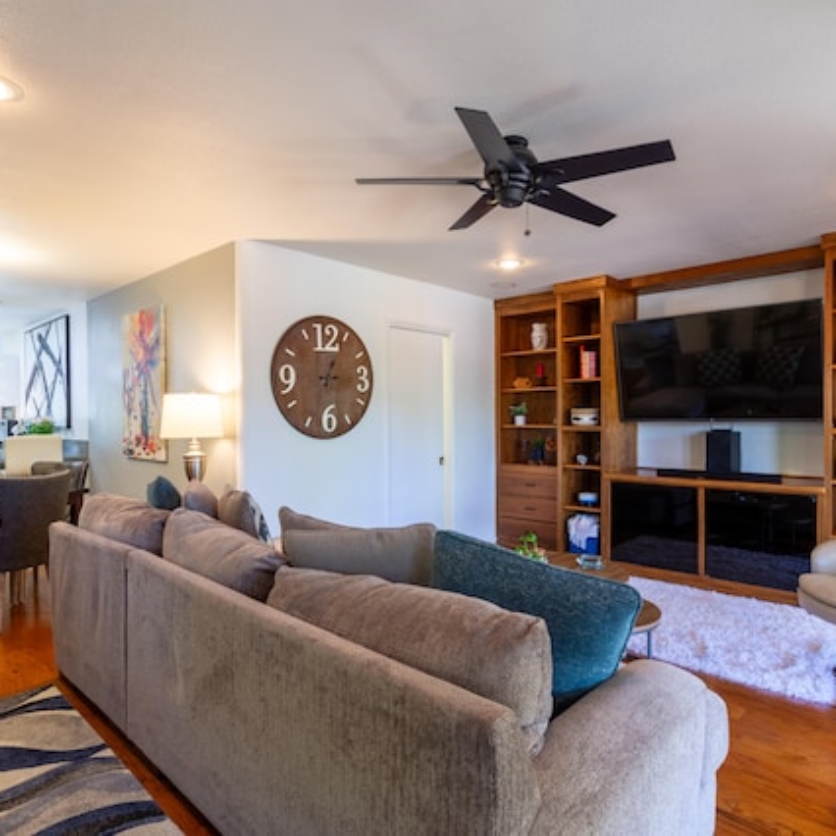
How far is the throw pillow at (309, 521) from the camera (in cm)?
187.1
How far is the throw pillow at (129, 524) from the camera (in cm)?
230.0
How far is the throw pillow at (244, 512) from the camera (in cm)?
226.2
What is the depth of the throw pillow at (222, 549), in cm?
181.0
